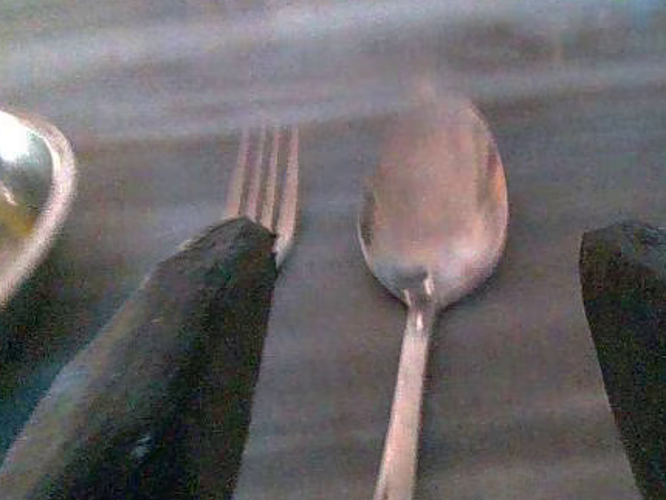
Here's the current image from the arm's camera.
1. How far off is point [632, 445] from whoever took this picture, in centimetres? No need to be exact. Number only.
8
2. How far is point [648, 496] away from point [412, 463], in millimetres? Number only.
54
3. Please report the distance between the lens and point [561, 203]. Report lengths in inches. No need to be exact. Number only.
7
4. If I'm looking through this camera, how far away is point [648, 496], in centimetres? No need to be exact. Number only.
8
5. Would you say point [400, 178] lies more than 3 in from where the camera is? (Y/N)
Y.
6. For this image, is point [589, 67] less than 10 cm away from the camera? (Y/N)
N.
